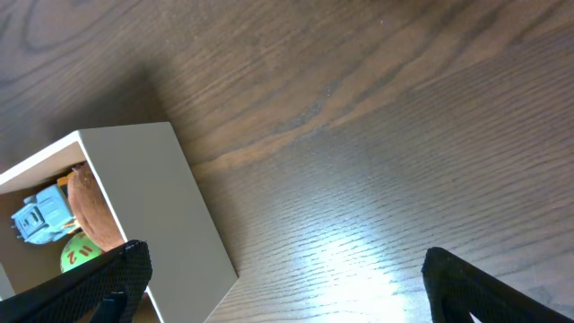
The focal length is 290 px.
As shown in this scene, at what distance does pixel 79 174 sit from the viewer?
0.809 feet

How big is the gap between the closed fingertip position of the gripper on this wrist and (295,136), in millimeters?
185

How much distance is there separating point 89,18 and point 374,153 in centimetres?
33.6

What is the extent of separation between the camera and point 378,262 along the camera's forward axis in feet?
0.88

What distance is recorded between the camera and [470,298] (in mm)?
73

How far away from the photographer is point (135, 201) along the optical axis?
236 mm

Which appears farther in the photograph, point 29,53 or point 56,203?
point 29,53

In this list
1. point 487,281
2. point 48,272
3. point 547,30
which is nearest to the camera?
point 487,281

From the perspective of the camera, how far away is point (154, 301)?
21.9 cm

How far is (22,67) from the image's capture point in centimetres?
35.9

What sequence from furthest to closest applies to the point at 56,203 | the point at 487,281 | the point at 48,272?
the point at 48,272, the point at 56,203, the point at 487,281

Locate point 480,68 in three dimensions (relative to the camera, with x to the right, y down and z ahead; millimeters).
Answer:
(148, -69, 217)

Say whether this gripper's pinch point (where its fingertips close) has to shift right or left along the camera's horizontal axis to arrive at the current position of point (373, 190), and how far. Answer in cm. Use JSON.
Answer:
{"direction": "right", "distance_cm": 7.9}

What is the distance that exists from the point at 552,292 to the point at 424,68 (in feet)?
0.67

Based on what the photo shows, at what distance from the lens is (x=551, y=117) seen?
209 mm

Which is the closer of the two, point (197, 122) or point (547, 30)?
point (547, 30)

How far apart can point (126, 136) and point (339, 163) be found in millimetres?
188

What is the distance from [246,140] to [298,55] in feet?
0.31

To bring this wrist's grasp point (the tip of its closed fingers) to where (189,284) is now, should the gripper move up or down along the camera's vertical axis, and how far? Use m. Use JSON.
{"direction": "down", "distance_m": 0.075}

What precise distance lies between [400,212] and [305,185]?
0.09 m

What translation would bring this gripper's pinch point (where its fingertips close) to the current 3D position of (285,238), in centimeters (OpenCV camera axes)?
(0.1, 4.3, 19.7)

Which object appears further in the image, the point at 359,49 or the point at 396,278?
the point at 396,278

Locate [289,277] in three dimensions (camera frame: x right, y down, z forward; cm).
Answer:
(0.5, 12.1, 29.8)

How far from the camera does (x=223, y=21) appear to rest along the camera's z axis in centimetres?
27.2

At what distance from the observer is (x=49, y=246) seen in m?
0.33

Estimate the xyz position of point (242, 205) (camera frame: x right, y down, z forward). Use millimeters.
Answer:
(-43, 47, 300)

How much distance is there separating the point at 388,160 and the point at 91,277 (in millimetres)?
226
